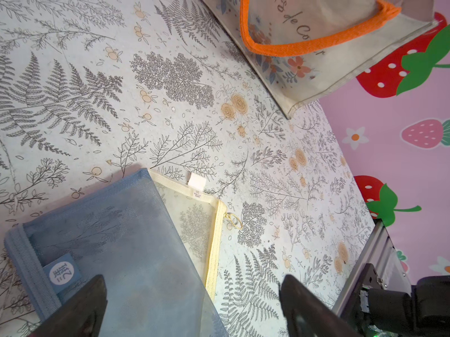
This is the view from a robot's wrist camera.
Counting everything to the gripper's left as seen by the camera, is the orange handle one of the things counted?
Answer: no
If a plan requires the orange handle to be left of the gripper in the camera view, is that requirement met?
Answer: no
